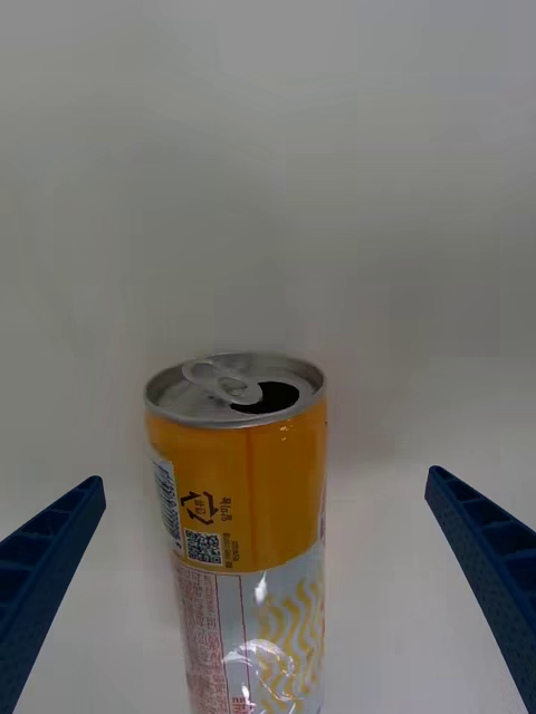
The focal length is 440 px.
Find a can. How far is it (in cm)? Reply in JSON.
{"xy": [239, 466], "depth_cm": 10.8}
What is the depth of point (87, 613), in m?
0.201
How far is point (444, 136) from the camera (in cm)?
12.4
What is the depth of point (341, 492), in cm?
16.6
